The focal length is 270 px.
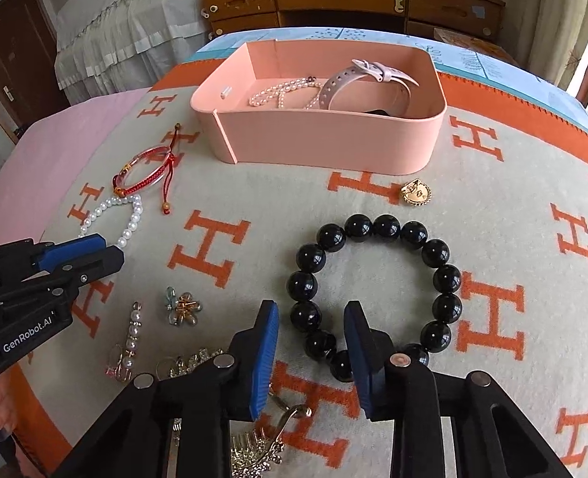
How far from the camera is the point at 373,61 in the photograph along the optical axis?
20.6cm

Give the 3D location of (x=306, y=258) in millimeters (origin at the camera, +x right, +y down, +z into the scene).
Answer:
(6, 10, 137)

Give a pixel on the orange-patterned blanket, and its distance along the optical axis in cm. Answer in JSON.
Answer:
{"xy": [518, 250], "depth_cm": 12.8}

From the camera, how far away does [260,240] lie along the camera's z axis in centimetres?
16.0

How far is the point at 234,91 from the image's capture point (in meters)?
0.222

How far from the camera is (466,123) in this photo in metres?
0.188

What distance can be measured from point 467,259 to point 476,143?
11.2cm

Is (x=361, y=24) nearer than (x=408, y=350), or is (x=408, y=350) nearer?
(x=408, y=350)

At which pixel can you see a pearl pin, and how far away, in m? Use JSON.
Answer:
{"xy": [132, 338], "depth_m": 0.137}

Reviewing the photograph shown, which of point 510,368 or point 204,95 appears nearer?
point 510,368

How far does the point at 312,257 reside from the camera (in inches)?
5.36

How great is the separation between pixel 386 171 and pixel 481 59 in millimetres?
325

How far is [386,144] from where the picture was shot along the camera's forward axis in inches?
5.81

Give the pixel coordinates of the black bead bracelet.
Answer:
(375,285)

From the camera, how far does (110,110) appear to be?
61.1cm

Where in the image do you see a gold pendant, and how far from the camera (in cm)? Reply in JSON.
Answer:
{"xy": [416, 193], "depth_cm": 15.5}

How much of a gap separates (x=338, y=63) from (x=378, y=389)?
0.263 metres

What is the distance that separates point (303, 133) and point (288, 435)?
0.549 feet

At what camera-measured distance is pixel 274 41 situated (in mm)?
213

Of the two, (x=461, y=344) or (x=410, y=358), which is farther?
(x=461, y=344)

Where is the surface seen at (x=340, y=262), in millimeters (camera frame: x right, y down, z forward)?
(25, 13, 145)
